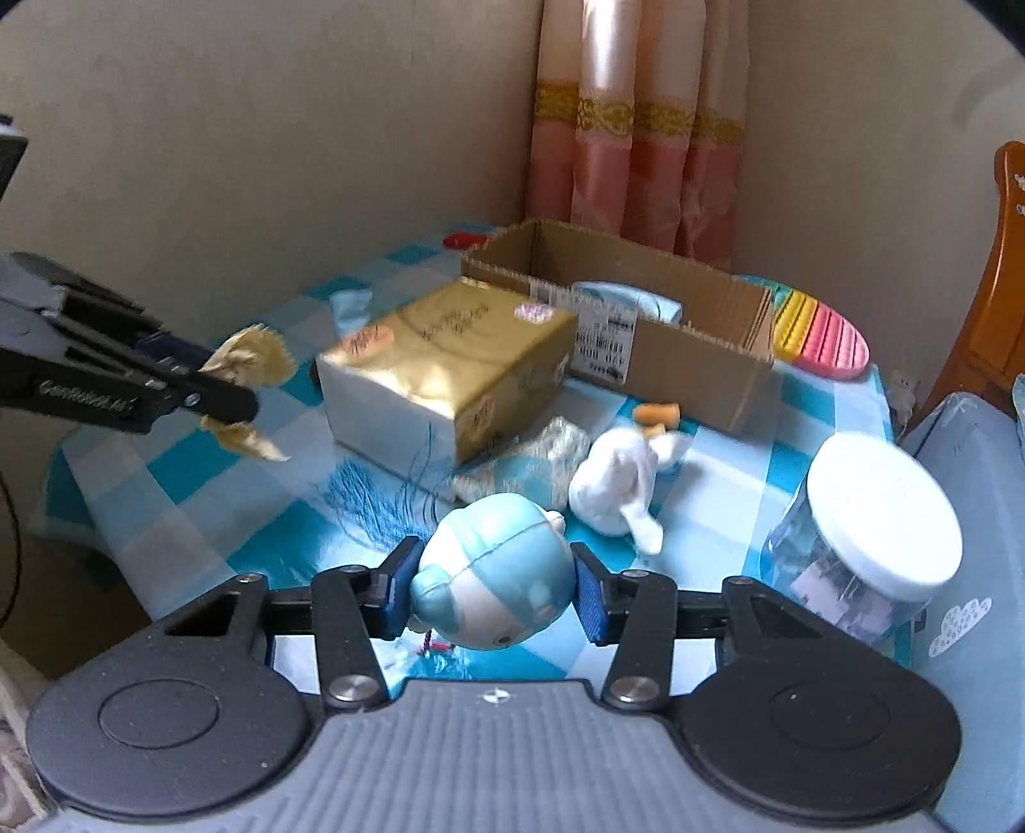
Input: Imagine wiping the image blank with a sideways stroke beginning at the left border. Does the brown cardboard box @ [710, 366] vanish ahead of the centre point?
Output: no
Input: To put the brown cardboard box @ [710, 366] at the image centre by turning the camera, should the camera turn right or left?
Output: right
